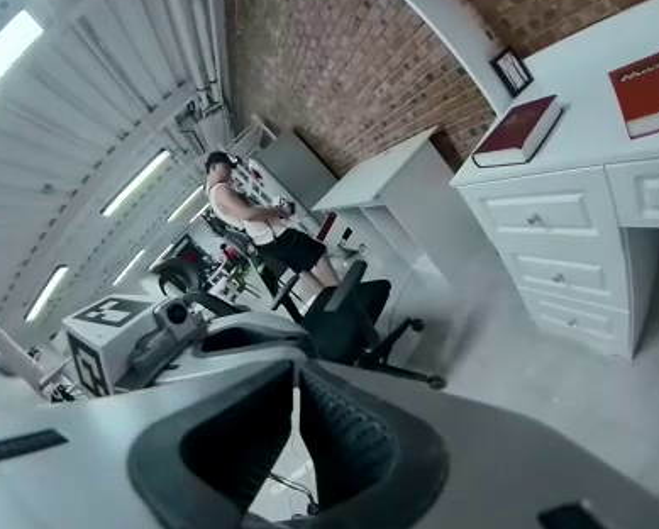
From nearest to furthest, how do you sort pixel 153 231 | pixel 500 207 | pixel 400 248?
pixel 500 207
pixel 400 248
pixel 153 231

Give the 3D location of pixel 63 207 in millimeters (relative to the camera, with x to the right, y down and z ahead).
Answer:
(-3193, -621, 2103)

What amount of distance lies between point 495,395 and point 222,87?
12.861ft

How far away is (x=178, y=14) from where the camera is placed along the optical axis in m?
1.116

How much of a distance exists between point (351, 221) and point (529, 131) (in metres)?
1.677

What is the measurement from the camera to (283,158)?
253.3cm

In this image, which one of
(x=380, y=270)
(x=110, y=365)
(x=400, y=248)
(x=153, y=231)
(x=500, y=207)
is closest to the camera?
(x=110, y=365)

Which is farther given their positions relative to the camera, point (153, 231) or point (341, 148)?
point (153, 231)

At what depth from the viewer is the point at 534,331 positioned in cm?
92.5

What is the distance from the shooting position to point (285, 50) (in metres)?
1.532

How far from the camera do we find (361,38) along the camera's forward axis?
1094 mm

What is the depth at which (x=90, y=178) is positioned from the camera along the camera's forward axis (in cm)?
218.7

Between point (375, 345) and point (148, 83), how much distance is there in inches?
123.58

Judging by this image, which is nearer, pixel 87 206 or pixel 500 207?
pixel 500 207

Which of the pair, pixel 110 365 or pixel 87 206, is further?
pixel 87 206

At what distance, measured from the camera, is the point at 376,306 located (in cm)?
110.8

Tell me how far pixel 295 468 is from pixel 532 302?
4.744 feet

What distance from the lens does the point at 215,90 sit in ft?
7.954

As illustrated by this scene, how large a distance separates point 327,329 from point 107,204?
125.52 inches

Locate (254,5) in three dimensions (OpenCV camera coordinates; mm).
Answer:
(-485, -1828, 1249)

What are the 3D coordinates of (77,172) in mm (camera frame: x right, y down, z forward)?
(-2785, -978, 1944)

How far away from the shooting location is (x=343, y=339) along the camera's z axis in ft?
3.246

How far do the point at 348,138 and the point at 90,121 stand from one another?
98.23 inches
